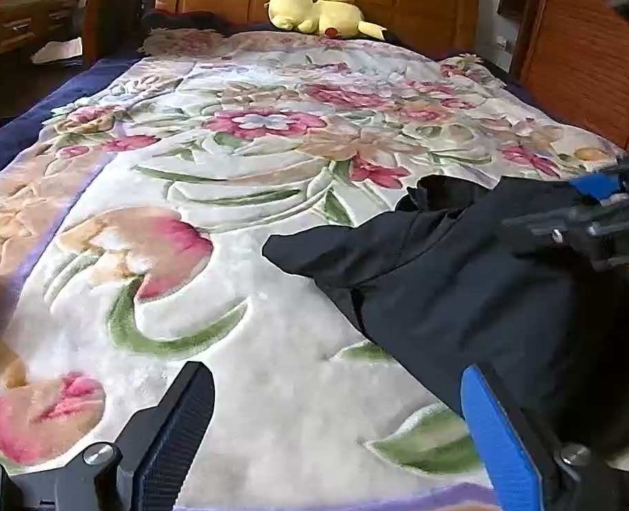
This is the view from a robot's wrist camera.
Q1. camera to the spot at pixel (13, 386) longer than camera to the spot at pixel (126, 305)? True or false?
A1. false

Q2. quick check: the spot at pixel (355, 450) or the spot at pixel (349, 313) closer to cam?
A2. the spot at pixel (355, 450)

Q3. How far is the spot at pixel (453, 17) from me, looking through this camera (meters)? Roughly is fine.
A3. 1.72 m

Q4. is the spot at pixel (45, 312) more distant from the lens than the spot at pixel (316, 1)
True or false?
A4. false

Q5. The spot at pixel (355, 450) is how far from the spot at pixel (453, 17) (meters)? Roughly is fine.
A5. 2.03 m

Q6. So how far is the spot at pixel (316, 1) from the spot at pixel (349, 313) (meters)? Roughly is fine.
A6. 1.60 m

